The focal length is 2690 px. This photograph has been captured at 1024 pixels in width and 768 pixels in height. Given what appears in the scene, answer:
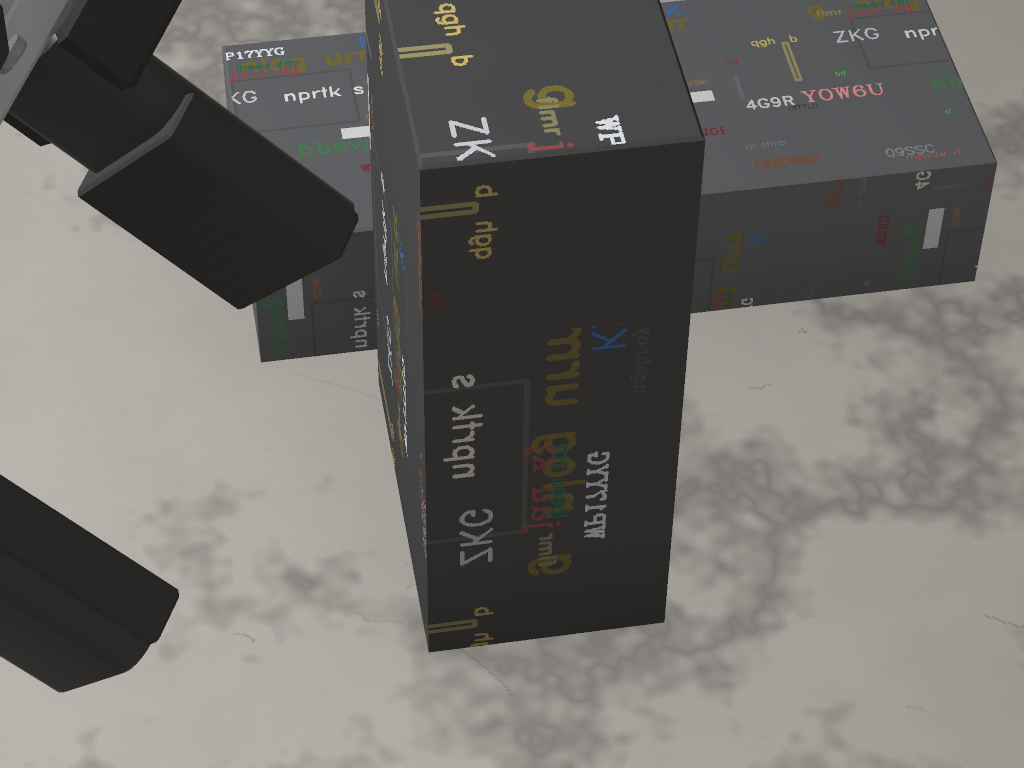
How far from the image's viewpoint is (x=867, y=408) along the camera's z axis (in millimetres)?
739

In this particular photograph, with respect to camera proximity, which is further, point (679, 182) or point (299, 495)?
point (299, 495)

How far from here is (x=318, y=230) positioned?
1.120 feet

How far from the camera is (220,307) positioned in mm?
763

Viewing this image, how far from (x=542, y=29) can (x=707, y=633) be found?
0.577 feet

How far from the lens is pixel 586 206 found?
1.884 ft

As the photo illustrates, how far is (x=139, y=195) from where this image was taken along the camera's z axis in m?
0.347

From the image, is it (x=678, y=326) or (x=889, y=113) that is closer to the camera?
(x=678, y=326)

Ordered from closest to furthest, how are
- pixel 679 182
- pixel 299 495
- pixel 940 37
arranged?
pixel 679 182 < pixel 299 495 < pixel 940 37

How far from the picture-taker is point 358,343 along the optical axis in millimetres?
748

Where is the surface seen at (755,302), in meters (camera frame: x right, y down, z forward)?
(0.069, -0.023, 0.763)

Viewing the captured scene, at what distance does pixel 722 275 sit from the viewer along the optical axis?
75.3cm

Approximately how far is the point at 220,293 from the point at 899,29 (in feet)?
1.481

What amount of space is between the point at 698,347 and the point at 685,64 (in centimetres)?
8.1

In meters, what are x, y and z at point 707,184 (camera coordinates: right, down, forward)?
(0.053, -0.054, 0.730)

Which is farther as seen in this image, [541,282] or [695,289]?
[695,289]

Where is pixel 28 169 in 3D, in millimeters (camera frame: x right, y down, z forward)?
(-144, -64, 801)

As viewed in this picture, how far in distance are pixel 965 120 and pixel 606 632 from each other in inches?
7.20

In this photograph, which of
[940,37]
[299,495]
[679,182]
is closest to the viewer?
[679,182]

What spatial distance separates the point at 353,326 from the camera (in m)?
0.743

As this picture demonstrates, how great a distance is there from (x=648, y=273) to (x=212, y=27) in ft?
0.976

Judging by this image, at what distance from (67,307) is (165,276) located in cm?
3.0

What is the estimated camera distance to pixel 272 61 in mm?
763
